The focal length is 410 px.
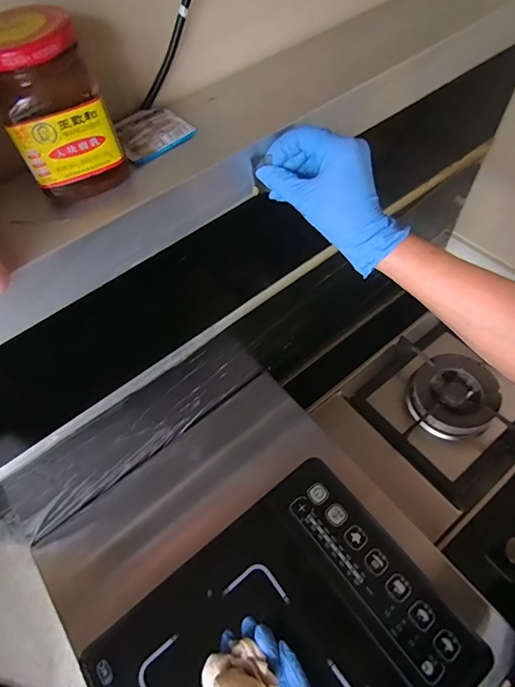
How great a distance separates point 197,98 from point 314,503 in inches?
18.42

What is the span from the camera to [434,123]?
28.96 inches

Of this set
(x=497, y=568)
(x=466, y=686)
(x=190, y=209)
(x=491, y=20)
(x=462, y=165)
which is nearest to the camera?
(x=190, y=209)

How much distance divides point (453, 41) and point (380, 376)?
1.652 feet

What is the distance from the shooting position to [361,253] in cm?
35.9

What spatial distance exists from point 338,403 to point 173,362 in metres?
0.365

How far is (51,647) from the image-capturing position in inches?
22.35

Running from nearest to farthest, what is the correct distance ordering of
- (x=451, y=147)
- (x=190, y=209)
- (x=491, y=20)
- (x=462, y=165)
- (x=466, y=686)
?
(x=190, y=209) < (x=466, y=686) < (x=491, y=20) < (x=462, y=165) < (x=451, y=147)

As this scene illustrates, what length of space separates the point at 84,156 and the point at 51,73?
51mm

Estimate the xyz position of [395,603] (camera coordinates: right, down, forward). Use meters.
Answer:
(0.152, 0.286, 0.453)

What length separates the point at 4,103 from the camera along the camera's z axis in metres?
0.261

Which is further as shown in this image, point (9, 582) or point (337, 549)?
point (9, 582)

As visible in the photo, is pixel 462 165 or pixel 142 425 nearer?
pixel 142 425

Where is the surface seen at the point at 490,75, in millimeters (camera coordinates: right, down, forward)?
(354, -409, 626)

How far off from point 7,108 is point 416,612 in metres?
0.584

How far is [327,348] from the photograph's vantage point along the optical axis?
75.6 centimetres

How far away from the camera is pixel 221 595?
0.468m

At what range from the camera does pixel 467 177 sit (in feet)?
2.340

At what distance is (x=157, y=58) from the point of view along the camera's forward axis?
0.358 m

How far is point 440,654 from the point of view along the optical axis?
42.6 cm

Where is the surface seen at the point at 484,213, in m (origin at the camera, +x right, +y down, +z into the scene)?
(0.450, -0.257, 0.815)

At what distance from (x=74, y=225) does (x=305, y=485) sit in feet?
1.304
